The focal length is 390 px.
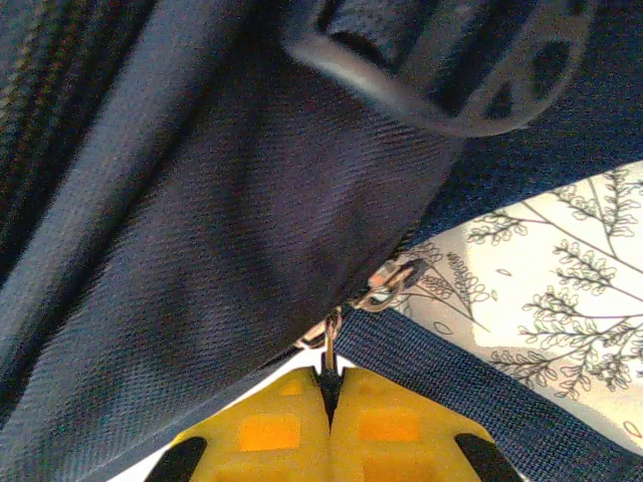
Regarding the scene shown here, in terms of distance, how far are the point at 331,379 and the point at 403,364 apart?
0.180ft

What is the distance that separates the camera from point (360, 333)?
0.138 m

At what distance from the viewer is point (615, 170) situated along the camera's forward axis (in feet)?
0.392

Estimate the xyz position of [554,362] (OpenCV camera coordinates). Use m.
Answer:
(0.073, 0.038, 0.123)

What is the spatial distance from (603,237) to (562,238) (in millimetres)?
11

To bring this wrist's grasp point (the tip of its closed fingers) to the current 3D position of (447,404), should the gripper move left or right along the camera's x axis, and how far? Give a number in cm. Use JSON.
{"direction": "right", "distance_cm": 3.9}

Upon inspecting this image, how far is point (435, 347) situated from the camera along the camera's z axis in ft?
0.432

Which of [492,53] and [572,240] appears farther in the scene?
[572,240]

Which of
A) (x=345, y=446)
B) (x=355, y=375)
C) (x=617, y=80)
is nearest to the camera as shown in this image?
(x=345, y=446)

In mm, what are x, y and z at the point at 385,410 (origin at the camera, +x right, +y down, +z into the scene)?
(11, 31, 71)

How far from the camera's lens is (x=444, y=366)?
5.13 inches

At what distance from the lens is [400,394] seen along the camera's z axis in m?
0.077

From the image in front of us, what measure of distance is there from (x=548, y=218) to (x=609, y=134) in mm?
29

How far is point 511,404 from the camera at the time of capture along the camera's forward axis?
12.4 centimetres

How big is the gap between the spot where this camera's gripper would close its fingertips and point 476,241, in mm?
71

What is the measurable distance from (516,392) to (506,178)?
2.68 inches

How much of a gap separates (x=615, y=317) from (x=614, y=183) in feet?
0.136

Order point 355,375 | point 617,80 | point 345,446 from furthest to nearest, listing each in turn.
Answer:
point 617,80 → point 355,375 → point 345,446

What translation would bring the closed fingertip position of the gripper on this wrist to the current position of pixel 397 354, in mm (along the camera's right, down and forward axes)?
(24, 4, 41)

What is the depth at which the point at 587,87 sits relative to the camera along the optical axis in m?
0.110

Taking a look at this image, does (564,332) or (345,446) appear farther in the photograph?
(564,332)

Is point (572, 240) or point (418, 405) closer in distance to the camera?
point (418, 405)

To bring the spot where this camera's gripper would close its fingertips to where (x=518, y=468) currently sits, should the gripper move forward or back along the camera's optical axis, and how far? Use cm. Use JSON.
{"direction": "back", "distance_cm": 4.0}

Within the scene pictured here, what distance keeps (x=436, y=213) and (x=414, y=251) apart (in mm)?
17

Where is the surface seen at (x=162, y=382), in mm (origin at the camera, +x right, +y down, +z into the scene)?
(-31, 27, 74)

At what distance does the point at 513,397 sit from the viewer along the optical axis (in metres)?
0.125

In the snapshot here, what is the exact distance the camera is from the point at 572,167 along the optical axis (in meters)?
0.116
